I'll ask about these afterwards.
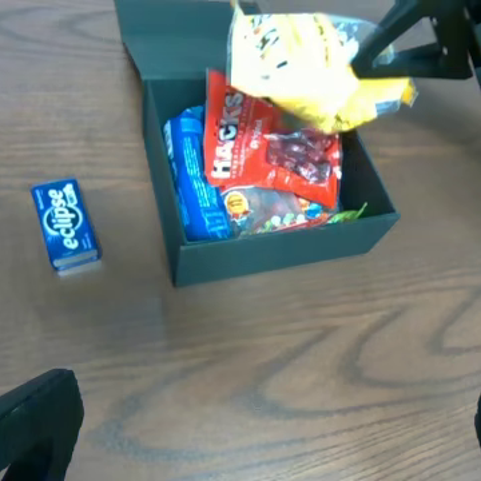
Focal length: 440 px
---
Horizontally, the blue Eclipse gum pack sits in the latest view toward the left.
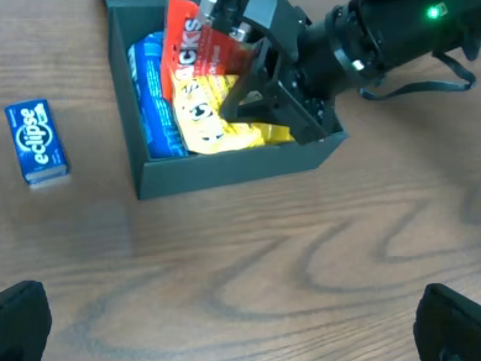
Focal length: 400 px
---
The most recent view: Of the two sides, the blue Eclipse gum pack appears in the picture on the left.
